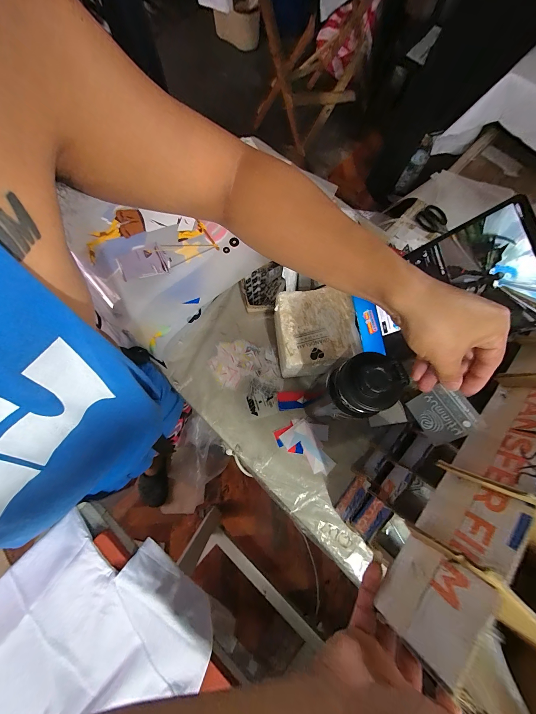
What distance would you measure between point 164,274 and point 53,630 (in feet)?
1.61

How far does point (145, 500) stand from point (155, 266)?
1.06 m

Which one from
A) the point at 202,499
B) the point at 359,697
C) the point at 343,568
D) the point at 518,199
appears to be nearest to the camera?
the point at 359,697

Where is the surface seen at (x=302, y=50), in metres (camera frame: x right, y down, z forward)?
(0.233, -2.059, 1.802)

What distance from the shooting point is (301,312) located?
46.9cm

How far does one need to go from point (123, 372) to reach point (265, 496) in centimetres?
103.2

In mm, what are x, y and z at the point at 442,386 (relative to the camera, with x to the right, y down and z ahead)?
(187, 32, 287)

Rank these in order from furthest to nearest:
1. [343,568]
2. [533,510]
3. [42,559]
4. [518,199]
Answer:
1. [343,568]
2. [42,559]
3. [518,199]
4. [533,510]

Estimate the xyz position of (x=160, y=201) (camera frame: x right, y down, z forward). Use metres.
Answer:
(-0.096, -0.139, 0.238)

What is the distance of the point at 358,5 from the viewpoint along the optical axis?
1.45 m

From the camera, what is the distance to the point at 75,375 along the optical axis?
0.24 meters

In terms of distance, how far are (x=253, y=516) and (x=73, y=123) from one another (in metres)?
1.24

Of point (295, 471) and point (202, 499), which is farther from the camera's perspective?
point (202, 499)

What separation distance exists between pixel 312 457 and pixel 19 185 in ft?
1.69

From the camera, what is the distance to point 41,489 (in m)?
0.26

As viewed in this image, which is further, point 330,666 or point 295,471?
point 295,471

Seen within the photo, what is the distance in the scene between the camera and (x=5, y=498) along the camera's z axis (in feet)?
0.74

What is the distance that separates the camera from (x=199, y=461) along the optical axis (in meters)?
0.64

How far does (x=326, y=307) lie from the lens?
47.2 centimetres

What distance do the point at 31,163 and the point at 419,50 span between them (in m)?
2.00

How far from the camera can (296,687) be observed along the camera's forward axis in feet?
0.57

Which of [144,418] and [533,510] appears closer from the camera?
[533,510]

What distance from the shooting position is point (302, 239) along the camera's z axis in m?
0.26
